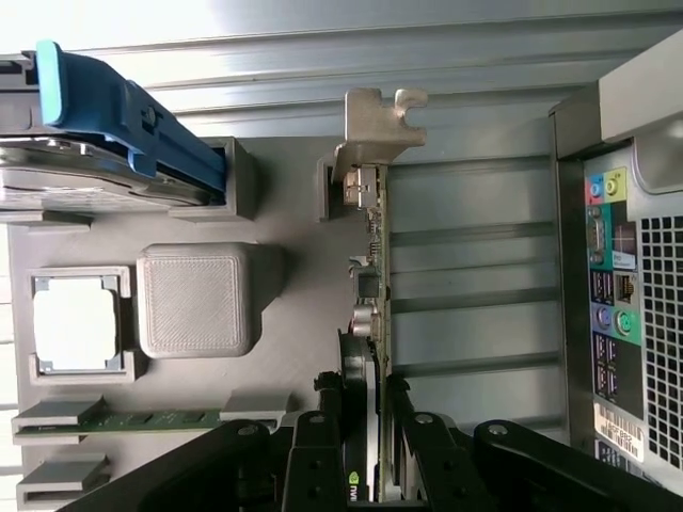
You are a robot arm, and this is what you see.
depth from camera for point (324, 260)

The depth is 0.243 m.

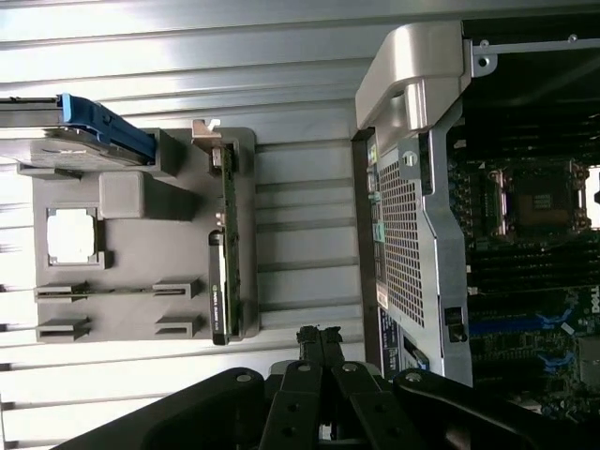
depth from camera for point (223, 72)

The depth is 0.364 m.

